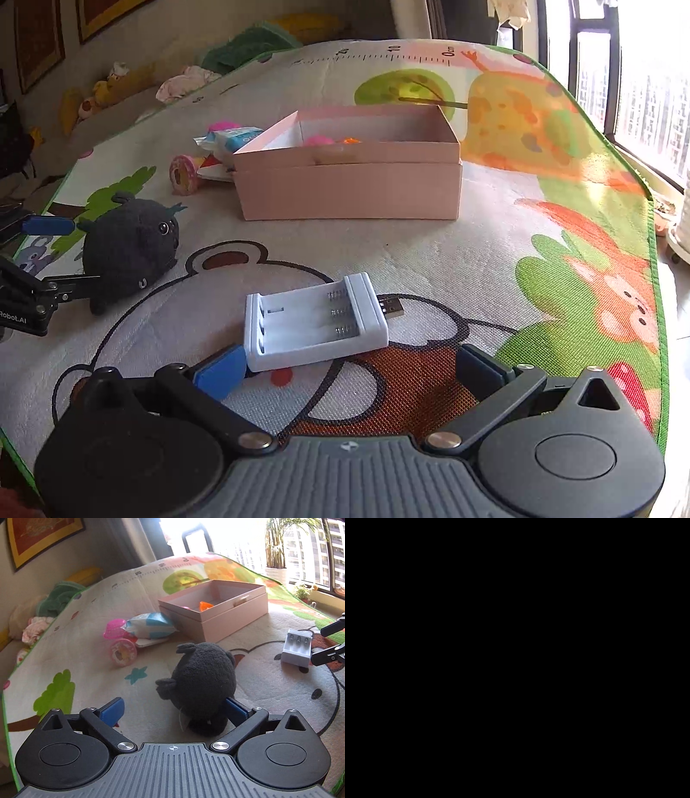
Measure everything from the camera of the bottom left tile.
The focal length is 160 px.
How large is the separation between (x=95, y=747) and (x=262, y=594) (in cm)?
38.1

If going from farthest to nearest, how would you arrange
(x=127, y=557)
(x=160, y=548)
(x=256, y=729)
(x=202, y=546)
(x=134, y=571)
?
(x=202, y=546), (x=160, y=548), (x=127, y=557), (x=134, y=571), (x=256, y=729)

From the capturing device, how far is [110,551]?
0.942m

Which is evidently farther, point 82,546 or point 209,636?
point 82,546

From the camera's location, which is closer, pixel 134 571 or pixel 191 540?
pixel 134 571

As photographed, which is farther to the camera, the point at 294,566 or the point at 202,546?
the point at 202,546

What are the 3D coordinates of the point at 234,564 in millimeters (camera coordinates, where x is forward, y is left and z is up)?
(593, -277, 433)

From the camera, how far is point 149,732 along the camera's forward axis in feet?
0.604

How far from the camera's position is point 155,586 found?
0.506 meters

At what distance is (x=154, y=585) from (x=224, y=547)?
8.093 ft

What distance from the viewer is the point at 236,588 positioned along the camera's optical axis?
38.3 cm

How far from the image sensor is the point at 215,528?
1.930 m

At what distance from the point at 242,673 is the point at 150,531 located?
1149 millimetres

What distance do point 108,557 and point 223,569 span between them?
89.0 centimetres

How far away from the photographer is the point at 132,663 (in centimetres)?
32.2

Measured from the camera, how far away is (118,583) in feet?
1.745

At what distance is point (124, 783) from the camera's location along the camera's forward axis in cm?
4.0

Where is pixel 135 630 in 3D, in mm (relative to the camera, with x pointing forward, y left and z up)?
(333, 79, 64)

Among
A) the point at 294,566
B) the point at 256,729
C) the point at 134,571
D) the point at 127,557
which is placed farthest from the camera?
the point at 294,566

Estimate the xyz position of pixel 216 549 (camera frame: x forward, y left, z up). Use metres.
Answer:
(2.245, -0.758, 1.934)

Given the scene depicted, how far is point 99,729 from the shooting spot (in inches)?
2.83

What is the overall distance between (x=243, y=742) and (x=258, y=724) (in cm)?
1.8

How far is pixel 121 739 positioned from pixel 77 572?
48.08 inches
